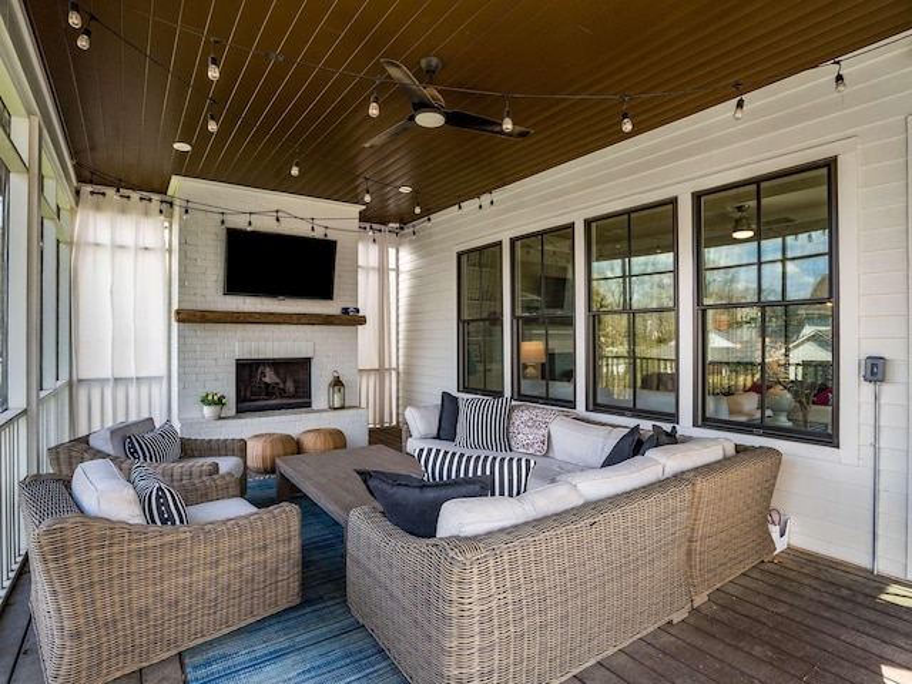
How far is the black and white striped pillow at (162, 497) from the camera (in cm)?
234.0
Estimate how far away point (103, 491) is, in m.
2.186
